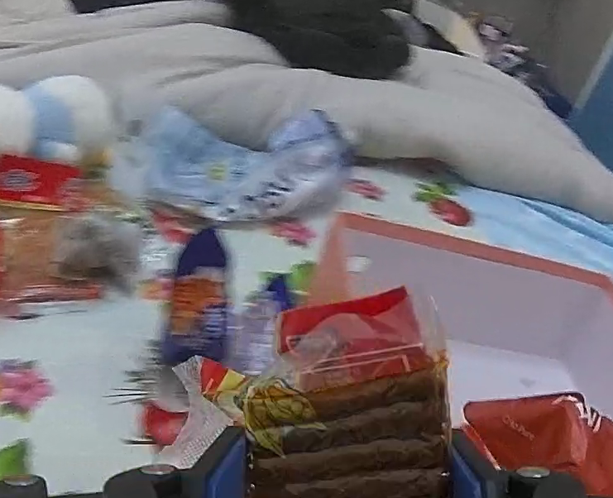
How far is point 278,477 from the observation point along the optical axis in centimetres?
13.1

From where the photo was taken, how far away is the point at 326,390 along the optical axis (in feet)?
0.435

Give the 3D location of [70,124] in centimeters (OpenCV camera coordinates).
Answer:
(-24.0, -12.9, 59.0)

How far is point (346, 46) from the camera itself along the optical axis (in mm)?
937

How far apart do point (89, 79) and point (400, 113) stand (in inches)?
17.45

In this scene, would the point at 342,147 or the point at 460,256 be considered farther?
the point at 342,147

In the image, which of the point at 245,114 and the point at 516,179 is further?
the point at 516,179

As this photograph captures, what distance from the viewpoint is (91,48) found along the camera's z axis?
707 millimetres

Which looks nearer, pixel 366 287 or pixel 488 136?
pixel 366 287

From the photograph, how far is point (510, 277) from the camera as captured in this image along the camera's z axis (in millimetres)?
575

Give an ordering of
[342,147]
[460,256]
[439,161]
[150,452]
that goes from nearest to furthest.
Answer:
[150,452] < [460,256] < [342,147] < [439,161]

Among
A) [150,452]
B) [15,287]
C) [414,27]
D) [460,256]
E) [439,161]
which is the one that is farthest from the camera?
[414,27]

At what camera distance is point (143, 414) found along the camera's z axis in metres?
0.434

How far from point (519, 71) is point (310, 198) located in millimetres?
1645

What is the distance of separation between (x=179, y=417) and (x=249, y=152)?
0.405 metres

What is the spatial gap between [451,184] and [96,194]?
0.536 metres

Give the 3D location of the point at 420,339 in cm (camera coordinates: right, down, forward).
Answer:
(2.5, 2.0, 13.4)

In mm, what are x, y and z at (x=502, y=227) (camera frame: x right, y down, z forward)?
(279, -34, 852)

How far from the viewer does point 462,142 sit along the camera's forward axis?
2.961ft

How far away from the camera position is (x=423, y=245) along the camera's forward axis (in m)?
0.550

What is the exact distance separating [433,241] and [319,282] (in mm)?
113

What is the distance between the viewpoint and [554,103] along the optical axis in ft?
6.482

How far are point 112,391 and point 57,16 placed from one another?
667 mm
